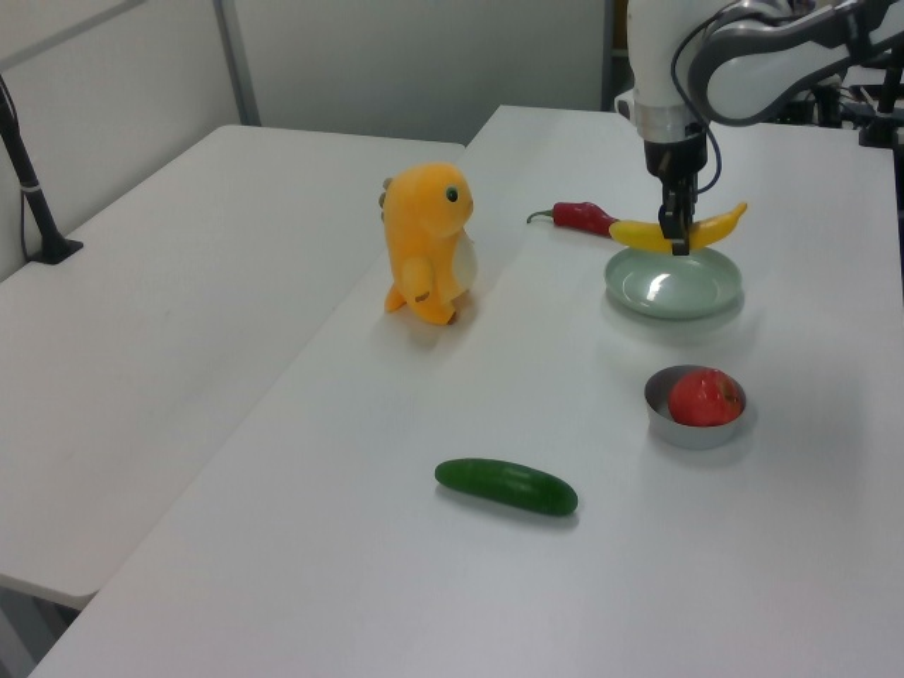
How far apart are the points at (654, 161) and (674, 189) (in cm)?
4.4
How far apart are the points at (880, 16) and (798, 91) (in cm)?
9.7
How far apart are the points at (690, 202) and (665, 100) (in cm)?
15.6
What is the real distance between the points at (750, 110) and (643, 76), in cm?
15.3
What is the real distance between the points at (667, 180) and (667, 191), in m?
0.016
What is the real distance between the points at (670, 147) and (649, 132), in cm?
4.7
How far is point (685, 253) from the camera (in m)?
1.148
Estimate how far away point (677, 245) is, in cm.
114.0
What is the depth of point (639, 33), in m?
0.954
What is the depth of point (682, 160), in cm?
104.6
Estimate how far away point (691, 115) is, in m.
1.003
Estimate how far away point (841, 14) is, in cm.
81.6
